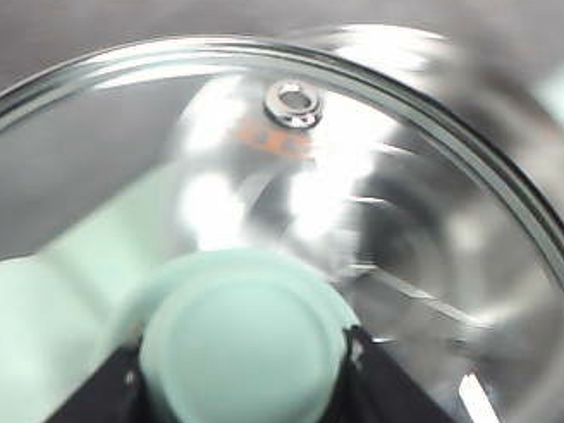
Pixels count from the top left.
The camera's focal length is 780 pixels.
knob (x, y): (248, 358)
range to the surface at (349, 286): 18.2 centimetres
